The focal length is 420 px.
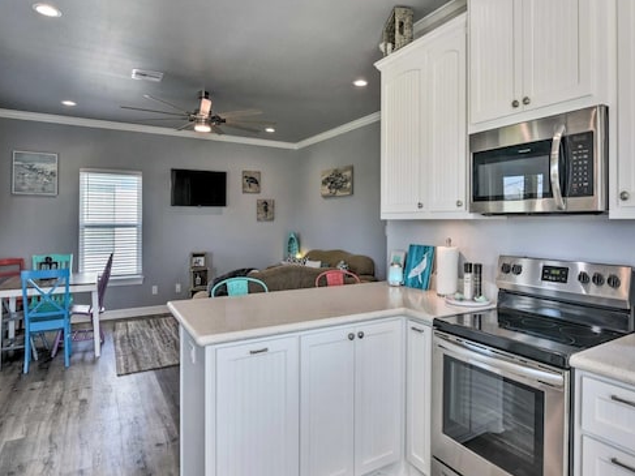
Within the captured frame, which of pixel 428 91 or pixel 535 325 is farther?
pixel 428 91

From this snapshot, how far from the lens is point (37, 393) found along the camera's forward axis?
3.65 meters

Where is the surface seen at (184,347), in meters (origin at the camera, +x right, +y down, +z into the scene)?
(-0.64, 0.53, 2.11)

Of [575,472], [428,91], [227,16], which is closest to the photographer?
[575,472]

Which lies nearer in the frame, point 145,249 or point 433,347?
point 433,347

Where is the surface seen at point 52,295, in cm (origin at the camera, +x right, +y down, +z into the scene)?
(-253, 55, 427)

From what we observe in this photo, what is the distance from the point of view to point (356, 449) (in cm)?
214

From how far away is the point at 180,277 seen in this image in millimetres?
6666

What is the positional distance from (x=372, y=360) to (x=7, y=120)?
5.87 metres

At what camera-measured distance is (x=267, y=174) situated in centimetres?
733

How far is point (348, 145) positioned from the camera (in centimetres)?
615

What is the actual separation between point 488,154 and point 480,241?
0.62 metres

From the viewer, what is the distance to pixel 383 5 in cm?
267

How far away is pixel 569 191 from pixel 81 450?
3.11 meters

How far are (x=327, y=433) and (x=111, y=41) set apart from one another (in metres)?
3.28

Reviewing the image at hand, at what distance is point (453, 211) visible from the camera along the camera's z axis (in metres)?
2.33

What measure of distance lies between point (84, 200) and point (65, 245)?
0.66 metres

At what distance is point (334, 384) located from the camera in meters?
2.05

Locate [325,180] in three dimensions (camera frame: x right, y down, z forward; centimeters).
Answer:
(15, -93, 668)

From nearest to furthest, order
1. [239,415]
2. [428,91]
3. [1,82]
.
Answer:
[239,415]
[428,91]
[1,82]

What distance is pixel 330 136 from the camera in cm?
656

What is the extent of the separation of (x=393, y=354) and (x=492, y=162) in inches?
44.1
